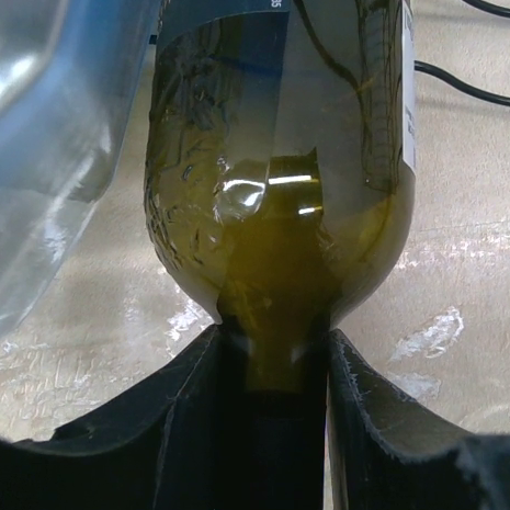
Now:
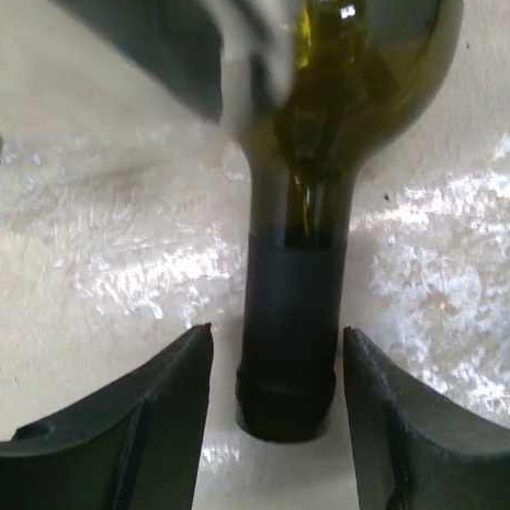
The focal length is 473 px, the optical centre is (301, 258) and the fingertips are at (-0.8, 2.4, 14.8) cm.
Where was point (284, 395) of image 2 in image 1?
out of view
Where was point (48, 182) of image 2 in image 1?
[23, 347]
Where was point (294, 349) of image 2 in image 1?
out of view
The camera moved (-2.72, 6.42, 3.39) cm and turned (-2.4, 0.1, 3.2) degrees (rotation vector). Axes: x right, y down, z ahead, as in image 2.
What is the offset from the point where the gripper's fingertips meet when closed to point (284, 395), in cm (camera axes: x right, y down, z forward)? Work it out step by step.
Match in image 1: out of view, so can't triangulate
Estimated depth ~ 13.2 cm
Right of the camera = (x - centre x) * depth / focal length = (284 - 301) * 13.2 / 473 = -0.5 cm
Down from the camera = (y - centre y) * depth / focal length = (395 - 258) * 13.2 / 473 = 3.8 cm
Offset = (right, down, depth) - fingertips = (-0.5, 3.8, 13.2) - (-0.8, 2.4, 14.8) = (0.3, 1.4, -1.6) cm
Between the fingers? yes
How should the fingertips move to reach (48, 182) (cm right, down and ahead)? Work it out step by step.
Match in image 1: (23, 347)
Lens distortion: small
Without the rotation = (23, 347) rotated by (2.4, -0.1, -3.2) degrees = (29, 342)
Parallax in y = 342 - 182 = 160 px
Pixels from centre = 342 - 258 = 84 px
Depth = (focal length * move down - pixels from centre * move ahead) / parallax = (473 * 6.42 - 84 * 3.39) / 160 = (3036.66 - 284.76) / 160 = 2751.9 / 160 = 17.2 cm
Right of the camera = (x - centre x) * depth / focal length = (48 - 301) * 17.2 / 473 = -9.2 cm
Down from the camera = (y - centre y) * depth / focal length = (182 - 258) * 17.2 / 473 = -2.8 cm
Offset = (right, down, depth) - fingertips = (-9.2, -2.8, 17.2) - (-0.8, 2.4, 14.8) = (-8.4, -5.2, 2.4) cm
Between the fingers? no
